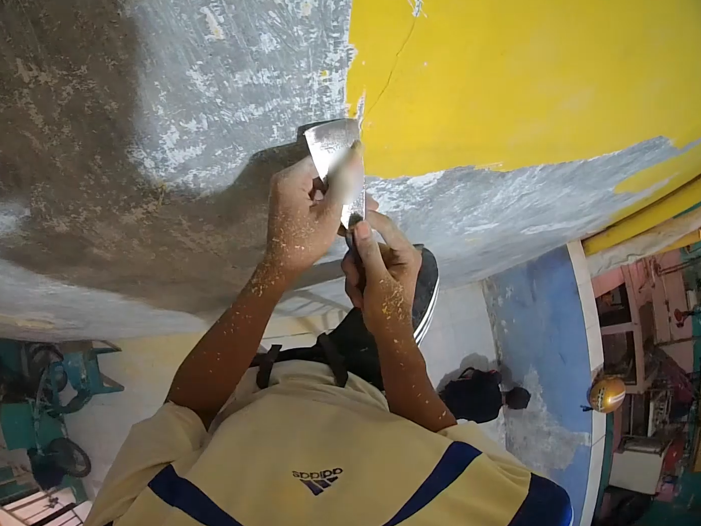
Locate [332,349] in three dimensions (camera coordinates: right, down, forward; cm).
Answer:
(-3.3, 17.1, 59.7)

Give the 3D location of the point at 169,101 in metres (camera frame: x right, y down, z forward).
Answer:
(-0.130, -0.119, 0.176)

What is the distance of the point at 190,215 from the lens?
369 mm

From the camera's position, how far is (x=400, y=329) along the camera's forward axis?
12.62 inches

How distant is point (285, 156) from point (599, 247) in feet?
8.118

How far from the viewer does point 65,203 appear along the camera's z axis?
0.779ft

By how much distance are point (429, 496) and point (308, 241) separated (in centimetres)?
23.8

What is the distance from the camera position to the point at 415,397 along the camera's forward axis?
1.188ft

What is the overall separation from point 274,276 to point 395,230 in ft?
0.421

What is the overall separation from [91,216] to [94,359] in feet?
8.598

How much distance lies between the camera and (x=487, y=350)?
286.9cm

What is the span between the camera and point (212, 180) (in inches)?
11.94

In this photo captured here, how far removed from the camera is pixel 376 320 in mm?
322

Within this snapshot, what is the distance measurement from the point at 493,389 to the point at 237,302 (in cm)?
254.9

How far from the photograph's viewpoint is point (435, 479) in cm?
20.7

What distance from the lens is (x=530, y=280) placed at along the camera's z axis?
7.498 ft

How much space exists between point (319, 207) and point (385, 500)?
9.75 inches

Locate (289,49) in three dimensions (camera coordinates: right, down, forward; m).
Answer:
(-0.037, -0.141, 0.166)
